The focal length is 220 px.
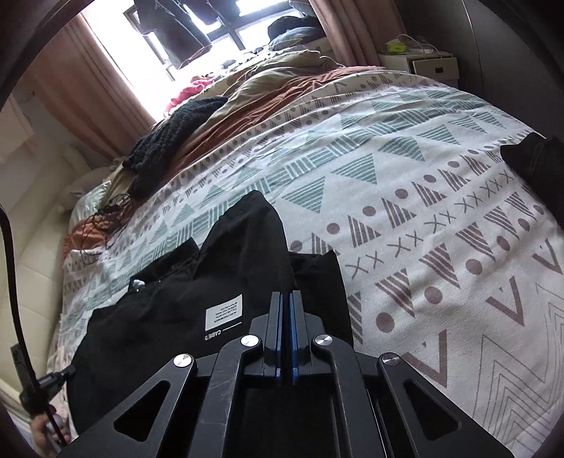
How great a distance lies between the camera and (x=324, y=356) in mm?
70

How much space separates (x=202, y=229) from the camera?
1.185 ft

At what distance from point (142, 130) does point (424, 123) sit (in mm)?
1553

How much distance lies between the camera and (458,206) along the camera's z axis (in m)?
0.163

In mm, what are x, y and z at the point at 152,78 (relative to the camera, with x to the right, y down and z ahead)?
(-1267, -1580, 1334)

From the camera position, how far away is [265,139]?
46.8 cm

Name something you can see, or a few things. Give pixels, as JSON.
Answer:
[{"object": "white label", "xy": [223, 312]}, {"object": "white nightstand", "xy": [423, 63]}]

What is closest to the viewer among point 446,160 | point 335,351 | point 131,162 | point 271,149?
point 335,351

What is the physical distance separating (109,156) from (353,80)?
1.655 m

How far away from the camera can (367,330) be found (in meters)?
0.147

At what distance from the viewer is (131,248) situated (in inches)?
19.96

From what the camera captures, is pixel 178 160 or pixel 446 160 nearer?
pixel 446 160

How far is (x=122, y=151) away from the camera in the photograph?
1.158 meters

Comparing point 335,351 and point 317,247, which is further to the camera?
point 317,247

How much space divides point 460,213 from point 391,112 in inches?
10.85

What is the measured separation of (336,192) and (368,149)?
3.96 inches

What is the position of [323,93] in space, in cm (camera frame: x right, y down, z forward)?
(10.8, -41.0, 48.7)

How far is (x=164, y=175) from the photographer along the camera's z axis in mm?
671
